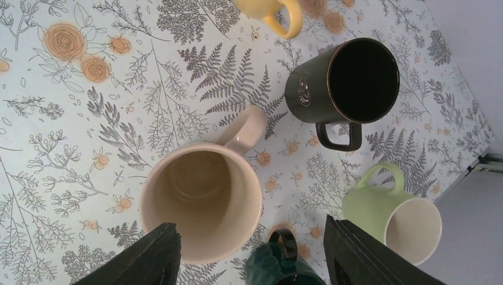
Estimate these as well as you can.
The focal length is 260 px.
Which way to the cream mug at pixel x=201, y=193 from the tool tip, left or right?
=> My answer: left.
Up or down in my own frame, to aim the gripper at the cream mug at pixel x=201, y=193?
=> In the gripper's own frame, pointing straight at the cream mug at pixel x=201, y=193 requires the gripper to move down.
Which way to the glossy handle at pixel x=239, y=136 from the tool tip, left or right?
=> My answer: left.
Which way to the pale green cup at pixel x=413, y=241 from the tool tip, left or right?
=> My answer: right.
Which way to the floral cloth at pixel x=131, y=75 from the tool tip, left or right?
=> My answer: left.
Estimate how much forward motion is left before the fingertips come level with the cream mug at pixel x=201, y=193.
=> I'd say 18.6 centimeters.
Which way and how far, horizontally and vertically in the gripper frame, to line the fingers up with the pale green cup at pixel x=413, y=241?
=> It's 19.1 centimeters right and 16.9 centimeters down in the gripper's frame.
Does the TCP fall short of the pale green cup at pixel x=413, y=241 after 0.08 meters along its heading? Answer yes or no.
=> Yes
